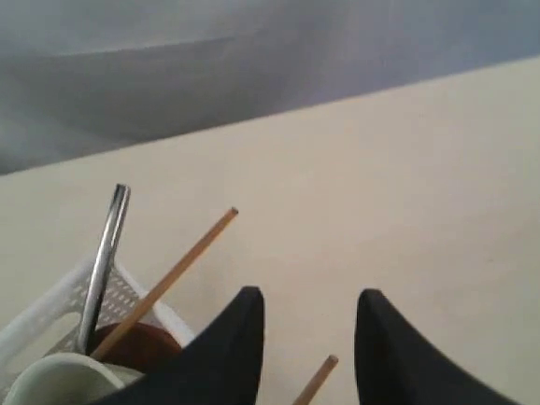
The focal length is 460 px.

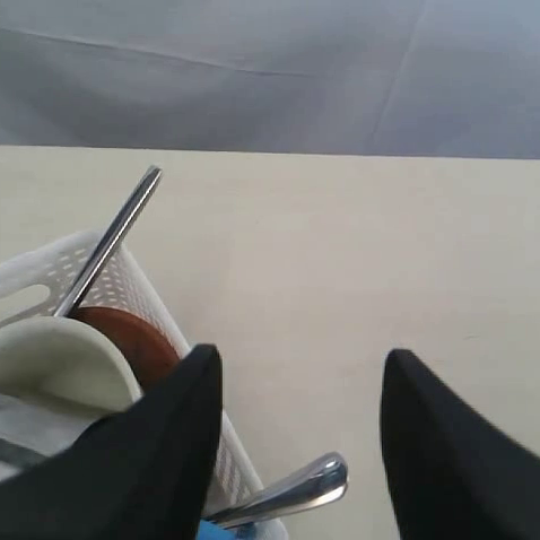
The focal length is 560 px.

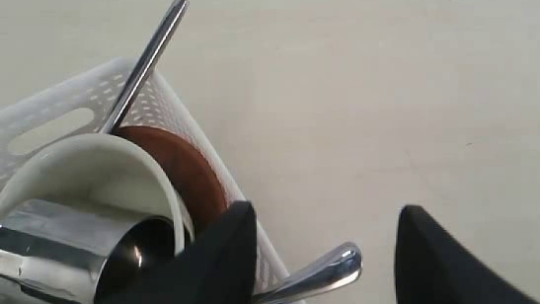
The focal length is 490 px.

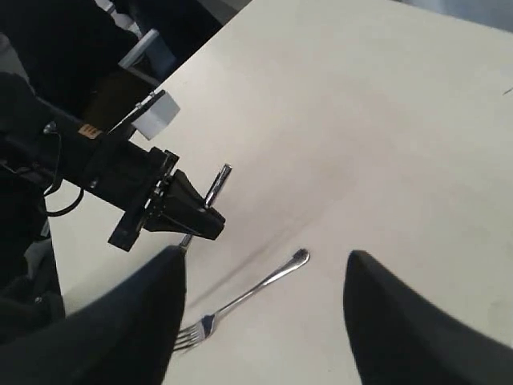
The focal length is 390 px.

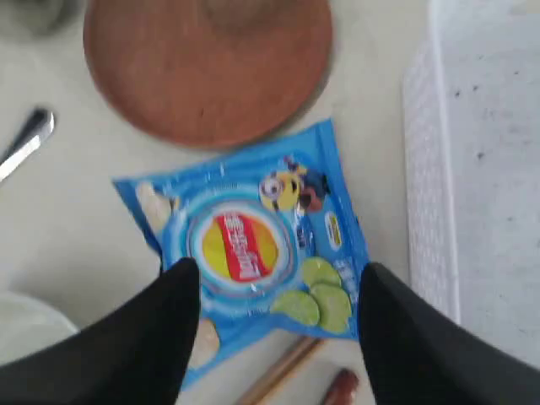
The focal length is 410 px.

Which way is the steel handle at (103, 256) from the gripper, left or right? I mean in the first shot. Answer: left
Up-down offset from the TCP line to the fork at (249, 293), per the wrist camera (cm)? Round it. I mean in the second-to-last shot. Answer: down: 21 centimetres
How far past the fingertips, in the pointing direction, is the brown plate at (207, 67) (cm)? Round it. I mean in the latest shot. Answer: approx. 18 centimetres
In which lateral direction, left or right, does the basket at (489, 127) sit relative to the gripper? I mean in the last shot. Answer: right
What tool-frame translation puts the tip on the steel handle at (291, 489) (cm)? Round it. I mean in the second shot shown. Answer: left: 0 centimetres, then down: 9 centimetres, then forward: 7 centimetres
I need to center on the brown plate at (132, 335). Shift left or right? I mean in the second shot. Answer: left
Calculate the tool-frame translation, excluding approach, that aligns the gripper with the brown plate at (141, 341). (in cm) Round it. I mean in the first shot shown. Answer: left: 10 centimetres, then down: 10 centimetres
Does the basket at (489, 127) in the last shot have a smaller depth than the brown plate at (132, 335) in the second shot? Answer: yep
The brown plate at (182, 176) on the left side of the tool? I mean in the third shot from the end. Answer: yep
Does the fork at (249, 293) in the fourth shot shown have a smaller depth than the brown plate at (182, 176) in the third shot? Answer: nope
